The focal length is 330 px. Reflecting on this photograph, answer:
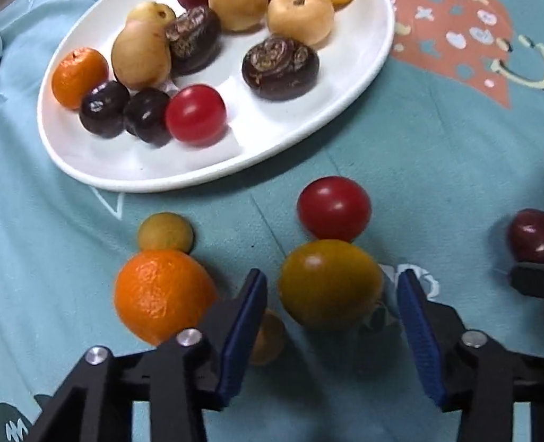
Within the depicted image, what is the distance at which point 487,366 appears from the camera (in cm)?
5.8

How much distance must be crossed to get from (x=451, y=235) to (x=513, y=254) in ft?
0.12

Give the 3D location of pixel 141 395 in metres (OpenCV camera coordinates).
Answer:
(-0.036, 0.046, 0.073)

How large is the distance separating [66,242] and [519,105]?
0.30 m

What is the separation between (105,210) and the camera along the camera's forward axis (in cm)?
17.3

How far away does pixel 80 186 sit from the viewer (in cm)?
18.0

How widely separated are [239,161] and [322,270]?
0.06m

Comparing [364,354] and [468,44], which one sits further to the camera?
[468,44]

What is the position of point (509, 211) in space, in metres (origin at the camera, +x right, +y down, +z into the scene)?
(0.127, -0.003, 0.143)

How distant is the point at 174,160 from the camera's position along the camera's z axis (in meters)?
0.17

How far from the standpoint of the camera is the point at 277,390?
133 millimetres

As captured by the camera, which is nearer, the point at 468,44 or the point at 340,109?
the point at 340,109

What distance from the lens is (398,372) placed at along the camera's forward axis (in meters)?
0.13

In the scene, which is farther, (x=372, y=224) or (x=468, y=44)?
(x=468, y=44)

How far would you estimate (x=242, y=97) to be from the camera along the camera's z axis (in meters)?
0.18

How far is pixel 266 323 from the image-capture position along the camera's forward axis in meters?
0.13

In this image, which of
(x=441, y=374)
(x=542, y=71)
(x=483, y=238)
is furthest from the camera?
(x=542, y=71)

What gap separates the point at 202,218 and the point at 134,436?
124mm

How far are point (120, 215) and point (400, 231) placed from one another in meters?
0.15

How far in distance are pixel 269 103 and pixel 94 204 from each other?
120 mm

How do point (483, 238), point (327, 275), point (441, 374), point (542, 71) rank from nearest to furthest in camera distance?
point (441, 374) < point (327, 275) < point (483, 238) < point (542, 71)

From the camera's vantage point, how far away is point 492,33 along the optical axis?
0.18 metres

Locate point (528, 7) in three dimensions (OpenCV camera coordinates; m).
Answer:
(0.234, -0.201, 0.185)
